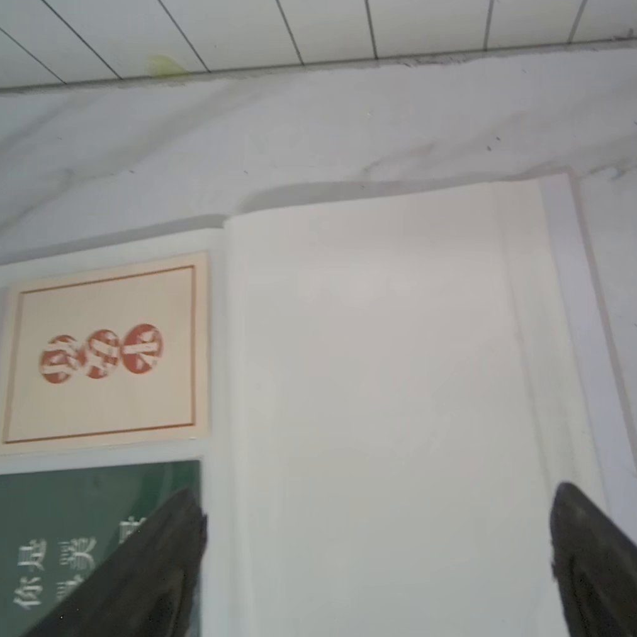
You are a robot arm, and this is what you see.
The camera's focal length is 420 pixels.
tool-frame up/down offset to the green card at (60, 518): Down by 14.3 centimetres.
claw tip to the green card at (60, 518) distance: 25.2 centimetres.
